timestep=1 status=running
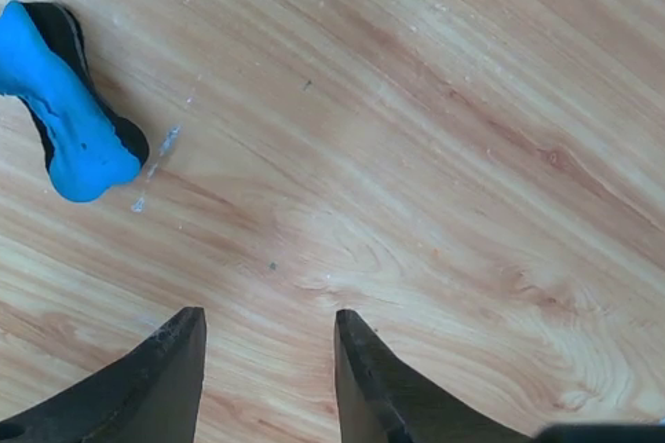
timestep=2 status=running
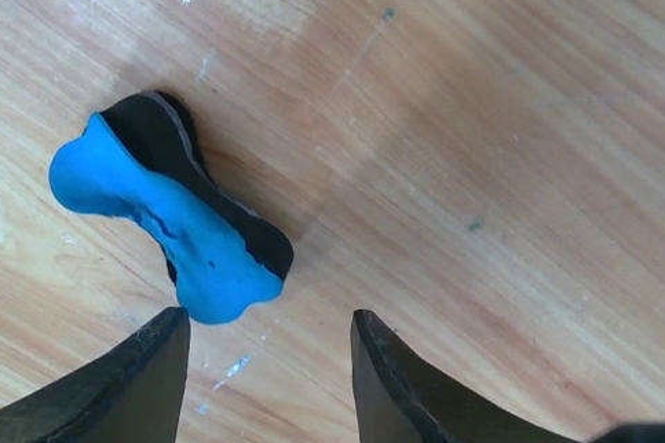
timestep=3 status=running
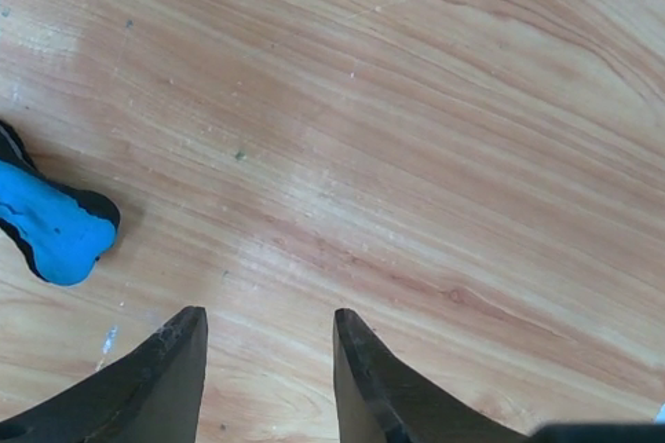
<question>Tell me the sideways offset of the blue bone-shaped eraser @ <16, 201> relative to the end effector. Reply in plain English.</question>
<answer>That's 99 millimeters to the left.</answer>
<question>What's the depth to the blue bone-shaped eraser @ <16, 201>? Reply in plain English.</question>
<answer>Roughly 224 millimeters.</answer>
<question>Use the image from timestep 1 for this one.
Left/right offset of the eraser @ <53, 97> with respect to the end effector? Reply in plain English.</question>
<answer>Looks like 82 millimeters to the left.</answer>
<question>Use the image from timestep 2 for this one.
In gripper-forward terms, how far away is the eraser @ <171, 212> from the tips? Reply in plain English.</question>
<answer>About 30 millimeters.</answer>
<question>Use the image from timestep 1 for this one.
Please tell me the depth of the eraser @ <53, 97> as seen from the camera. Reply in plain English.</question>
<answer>The eraser @ <53, 97> sits about 214 millimeters away.</answer>
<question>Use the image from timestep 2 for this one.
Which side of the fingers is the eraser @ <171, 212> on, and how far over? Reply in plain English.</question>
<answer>About 28 millimeters to the left.</answer>
